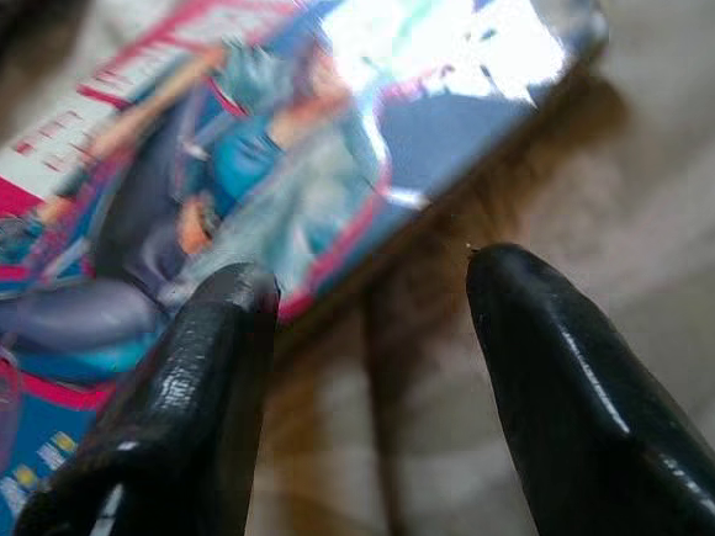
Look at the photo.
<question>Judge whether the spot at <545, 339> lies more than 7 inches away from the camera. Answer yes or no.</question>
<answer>no</answer>
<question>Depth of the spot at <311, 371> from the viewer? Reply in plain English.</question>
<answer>Roughly 4.3 inches.</answer>
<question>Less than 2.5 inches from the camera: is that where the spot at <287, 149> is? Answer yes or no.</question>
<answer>no</answer>
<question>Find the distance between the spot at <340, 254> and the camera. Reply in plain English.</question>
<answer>Close to 4.3 inches.</answer>
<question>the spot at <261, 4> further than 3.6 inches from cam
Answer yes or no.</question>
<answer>yes</answer>
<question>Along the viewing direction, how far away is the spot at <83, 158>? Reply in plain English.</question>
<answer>That's 6.3 inches.</answer>
